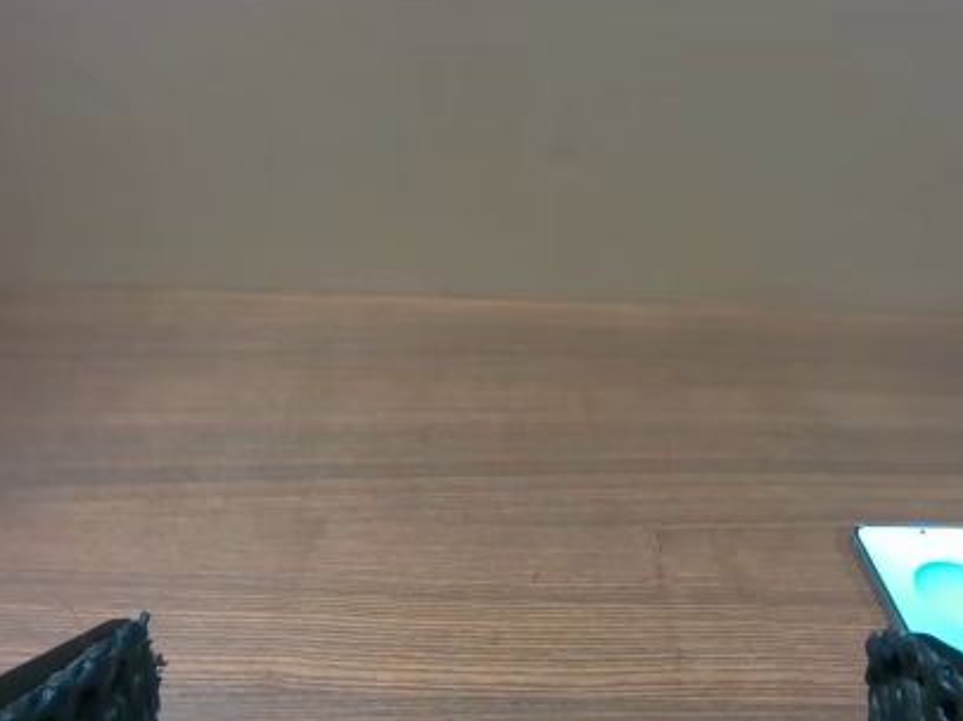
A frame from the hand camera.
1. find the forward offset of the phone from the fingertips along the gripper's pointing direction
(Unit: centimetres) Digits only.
19.8
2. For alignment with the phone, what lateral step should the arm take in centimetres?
19.3 right
